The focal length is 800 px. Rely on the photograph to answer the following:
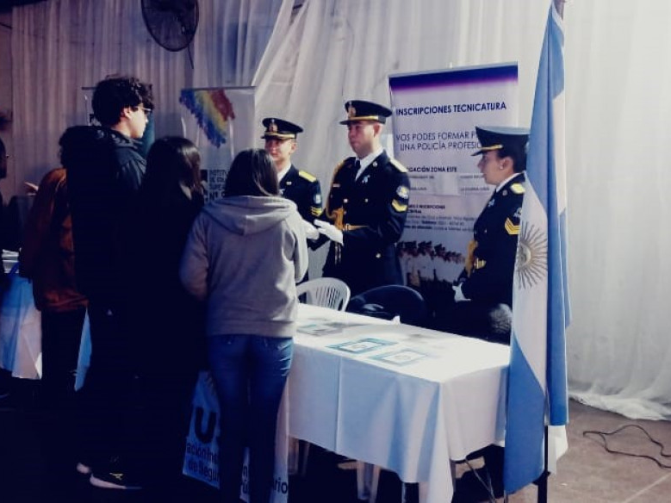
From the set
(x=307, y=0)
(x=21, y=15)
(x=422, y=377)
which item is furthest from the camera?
(x=21, y=15)

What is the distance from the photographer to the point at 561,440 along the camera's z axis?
2.78 metres

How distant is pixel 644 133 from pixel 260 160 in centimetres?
253

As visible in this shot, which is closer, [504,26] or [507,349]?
[507,349]

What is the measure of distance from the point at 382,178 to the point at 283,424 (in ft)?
5.40

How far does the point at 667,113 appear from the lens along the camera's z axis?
13.3ft

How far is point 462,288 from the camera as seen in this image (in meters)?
3.17

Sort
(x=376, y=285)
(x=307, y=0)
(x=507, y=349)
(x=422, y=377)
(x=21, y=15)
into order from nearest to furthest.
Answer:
1. (x=422, y=377)
2. (x=507, y=349)
3. (x=376, y=285)
4. (x=307, y=0)
5. (x=21, y=15)

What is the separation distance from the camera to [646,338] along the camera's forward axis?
420 cm

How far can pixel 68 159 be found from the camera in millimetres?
2663

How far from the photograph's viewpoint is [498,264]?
3093mm

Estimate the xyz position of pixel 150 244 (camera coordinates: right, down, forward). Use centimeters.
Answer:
(-56, -2, 238)

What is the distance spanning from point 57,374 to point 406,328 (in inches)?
56.5

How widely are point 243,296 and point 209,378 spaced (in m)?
0.54

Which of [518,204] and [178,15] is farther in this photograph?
[178,15]

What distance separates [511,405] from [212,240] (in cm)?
97

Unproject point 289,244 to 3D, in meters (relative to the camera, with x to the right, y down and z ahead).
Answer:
(-0.13, -0.02, 2.33)

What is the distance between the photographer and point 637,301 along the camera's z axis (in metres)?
4.22

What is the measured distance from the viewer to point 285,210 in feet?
7.62

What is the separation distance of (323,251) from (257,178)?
3.32 metres

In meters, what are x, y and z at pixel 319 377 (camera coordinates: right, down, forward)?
(-0.05, 0.38, 2.42)

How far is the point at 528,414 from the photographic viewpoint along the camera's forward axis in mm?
2294

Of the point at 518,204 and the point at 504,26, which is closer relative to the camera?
the point at 518,204
